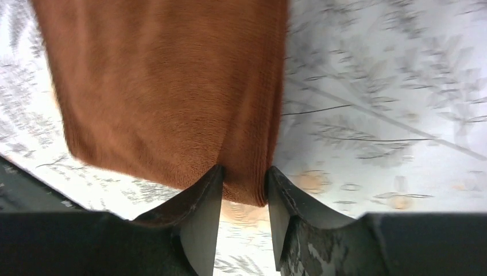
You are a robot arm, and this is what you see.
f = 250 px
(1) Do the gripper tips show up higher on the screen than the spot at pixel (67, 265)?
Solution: yes
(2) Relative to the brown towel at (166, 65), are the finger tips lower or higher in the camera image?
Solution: lower
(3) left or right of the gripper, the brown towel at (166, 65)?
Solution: left
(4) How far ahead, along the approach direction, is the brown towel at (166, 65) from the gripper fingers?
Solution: 0.038 meters
